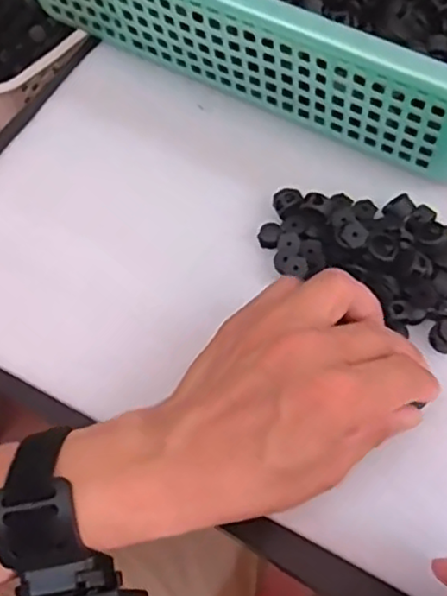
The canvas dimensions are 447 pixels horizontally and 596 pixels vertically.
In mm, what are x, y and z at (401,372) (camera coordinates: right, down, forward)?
(76, 33, 287)

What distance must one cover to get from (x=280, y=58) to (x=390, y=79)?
2.59 inches

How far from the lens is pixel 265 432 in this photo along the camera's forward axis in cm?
27.0

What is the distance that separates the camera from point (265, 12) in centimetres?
34.3

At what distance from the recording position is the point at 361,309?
319 millimetres

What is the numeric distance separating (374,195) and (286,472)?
0.608ft

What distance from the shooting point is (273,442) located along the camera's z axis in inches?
10.59

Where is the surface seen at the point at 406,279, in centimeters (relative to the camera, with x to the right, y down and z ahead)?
(9.5, -0.8, 35.3)

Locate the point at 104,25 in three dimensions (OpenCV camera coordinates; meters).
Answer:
(-0.077, -0.173, 0.446)

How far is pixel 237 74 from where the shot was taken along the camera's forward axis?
0.406 m

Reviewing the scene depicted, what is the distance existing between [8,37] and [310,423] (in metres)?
0.579

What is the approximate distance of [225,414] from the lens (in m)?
0.279

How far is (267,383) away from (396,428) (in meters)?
0.083

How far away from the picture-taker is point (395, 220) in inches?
14.92

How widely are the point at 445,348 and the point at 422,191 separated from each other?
0.096 meters

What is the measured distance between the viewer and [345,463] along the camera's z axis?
29.6cm

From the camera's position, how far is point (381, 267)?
14.13 inches
